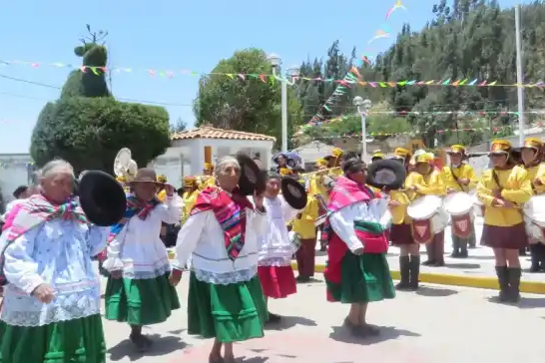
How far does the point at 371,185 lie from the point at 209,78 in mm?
34478

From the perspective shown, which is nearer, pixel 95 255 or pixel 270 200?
pixel 95 255

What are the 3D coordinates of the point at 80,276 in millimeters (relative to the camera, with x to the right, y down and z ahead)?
(-1321, 656, 4140)

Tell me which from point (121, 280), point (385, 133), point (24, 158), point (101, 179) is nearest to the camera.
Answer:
point (101, 179)

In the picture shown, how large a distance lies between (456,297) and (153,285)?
14.1ft

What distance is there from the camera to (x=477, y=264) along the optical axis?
10755 mm

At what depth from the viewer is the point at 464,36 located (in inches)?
2306

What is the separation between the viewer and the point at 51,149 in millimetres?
28271

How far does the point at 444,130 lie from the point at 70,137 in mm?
31115

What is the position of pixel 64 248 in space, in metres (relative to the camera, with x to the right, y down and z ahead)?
(-1.45, 0.47, 4.18)

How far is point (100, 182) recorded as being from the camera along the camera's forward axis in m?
4.33

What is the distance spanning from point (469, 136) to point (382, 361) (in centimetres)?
4444

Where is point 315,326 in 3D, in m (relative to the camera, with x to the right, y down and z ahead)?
(0.48, 1.63, 6.98)

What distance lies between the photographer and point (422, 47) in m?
60.3

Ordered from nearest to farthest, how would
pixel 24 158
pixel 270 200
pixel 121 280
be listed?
1. pixel 121 280
2. pixel 270 200
3. pixel 24 158

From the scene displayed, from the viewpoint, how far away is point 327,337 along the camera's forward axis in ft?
21.2

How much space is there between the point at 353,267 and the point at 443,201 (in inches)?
138

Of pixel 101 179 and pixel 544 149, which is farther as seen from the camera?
pixel 544 149

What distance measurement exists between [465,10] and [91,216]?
7095cm

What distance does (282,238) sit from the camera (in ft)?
24.1

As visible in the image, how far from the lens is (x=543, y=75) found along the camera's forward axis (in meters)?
51.5

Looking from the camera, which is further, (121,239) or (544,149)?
(544,149)

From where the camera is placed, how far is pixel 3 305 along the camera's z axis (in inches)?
162
